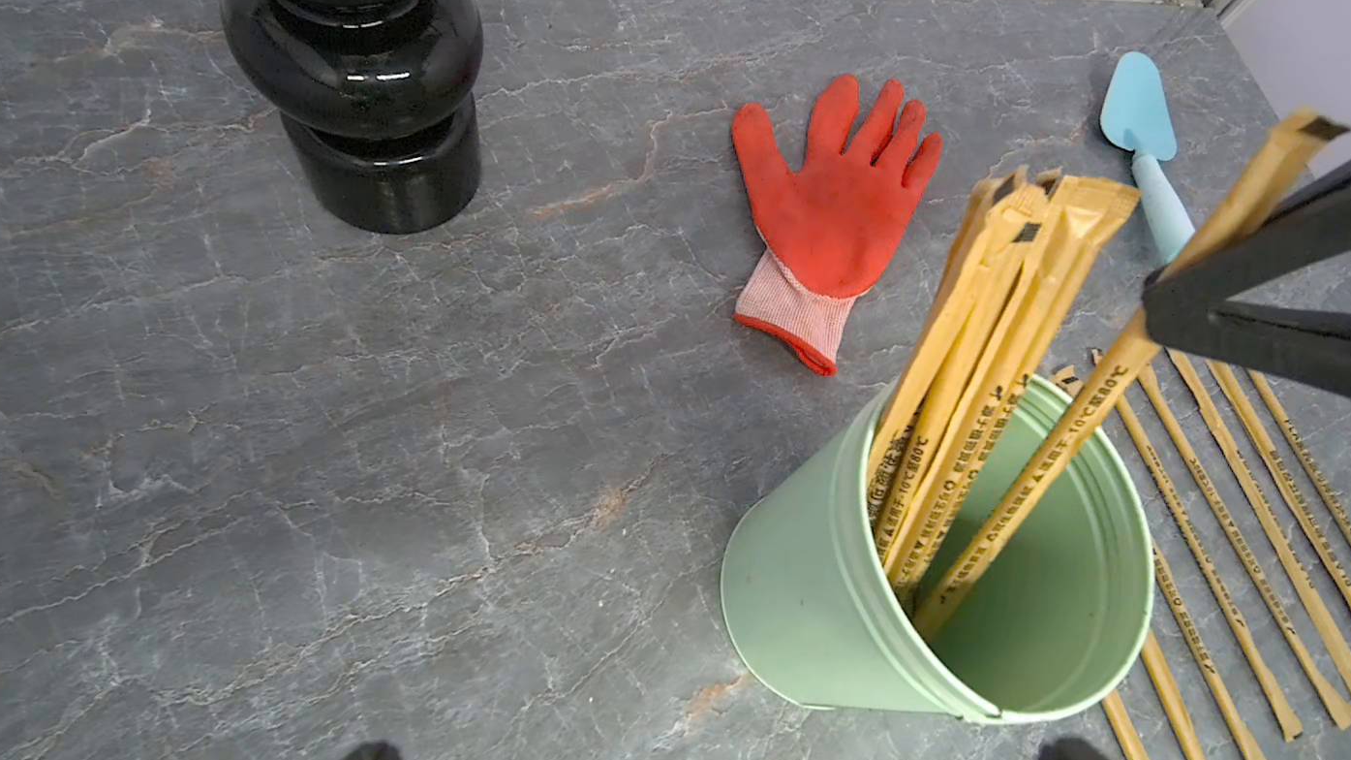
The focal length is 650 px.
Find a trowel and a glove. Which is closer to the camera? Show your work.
Trowel: at (1135, 116), depth ≈ 53.4 cm
Glove: at (831, 213), depth ≈ 42.0 cm
Comparison: 42.0 < 53.4
Closer: glove
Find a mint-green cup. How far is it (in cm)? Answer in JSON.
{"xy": [1058, 601], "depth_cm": 23.7}
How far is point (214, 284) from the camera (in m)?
0.323
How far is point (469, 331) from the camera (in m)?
0.347
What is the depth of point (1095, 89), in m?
0.559
